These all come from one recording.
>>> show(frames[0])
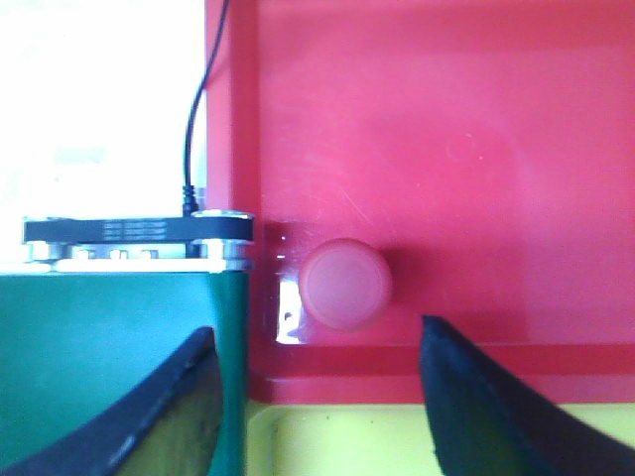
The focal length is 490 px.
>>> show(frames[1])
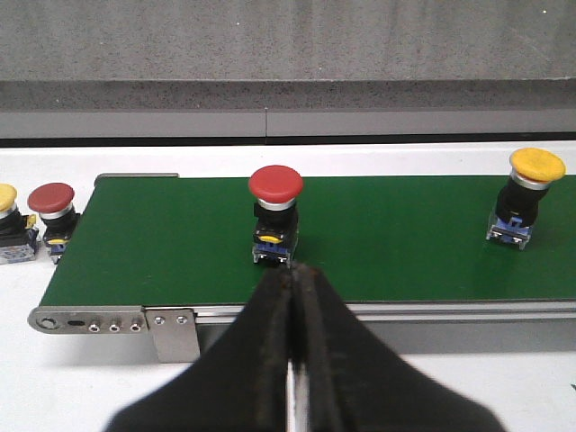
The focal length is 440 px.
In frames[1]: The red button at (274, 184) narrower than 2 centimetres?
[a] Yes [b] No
[b]
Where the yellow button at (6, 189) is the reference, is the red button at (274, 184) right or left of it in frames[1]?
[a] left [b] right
[b]
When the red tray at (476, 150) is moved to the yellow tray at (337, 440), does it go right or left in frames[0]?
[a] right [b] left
[b]
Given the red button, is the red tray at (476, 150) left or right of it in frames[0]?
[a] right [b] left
[a]
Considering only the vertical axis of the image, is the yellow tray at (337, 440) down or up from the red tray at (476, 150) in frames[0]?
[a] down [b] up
[a]
